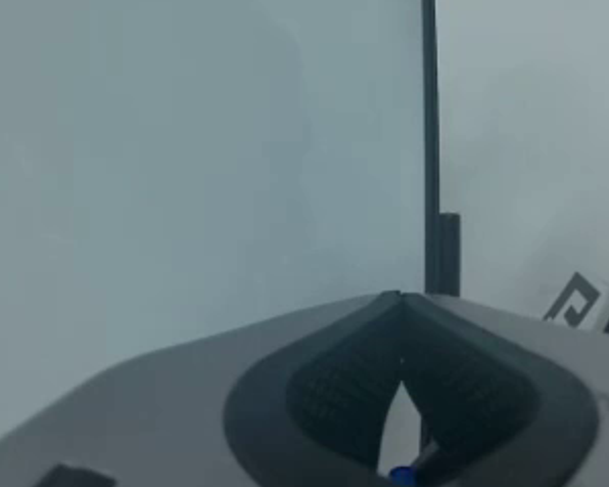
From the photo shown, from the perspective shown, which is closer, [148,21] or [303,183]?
[148,21]

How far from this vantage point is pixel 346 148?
182mm

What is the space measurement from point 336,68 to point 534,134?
2.273 feet

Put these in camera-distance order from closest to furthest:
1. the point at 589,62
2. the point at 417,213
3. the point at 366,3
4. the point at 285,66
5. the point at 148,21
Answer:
the point at 148,21, the point at 285,66, the point at 366,3, the point at 417,213, the point at 589,62

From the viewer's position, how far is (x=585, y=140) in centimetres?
48.6

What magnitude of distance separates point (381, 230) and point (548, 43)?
78.8 cm

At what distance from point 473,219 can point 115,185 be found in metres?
0.805

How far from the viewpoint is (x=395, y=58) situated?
0.657 ft

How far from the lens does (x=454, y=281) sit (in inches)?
9.93

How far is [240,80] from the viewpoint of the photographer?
135mm

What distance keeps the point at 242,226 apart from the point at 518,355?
12.0cm

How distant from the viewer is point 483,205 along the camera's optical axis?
2.332ft

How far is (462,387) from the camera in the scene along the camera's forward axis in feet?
0.273

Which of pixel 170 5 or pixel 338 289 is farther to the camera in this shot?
pixel 338 289

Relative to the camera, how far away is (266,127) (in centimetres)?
14.8

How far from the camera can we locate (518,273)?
2.166ft

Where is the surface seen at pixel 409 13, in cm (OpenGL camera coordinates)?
(8.3, 19.8, -20.6)

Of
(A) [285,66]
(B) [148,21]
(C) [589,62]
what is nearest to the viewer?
(B) [148,21]

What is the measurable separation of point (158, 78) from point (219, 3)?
49 mm

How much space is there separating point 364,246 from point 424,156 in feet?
0.321

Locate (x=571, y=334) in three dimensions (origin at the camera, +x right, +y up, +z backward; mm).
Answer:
(67, -30, -65)

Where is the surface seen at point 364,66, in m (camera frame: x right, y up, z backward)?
(0.036, 0.119, -0.183)

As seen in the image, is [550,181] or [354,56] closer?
[354,56]
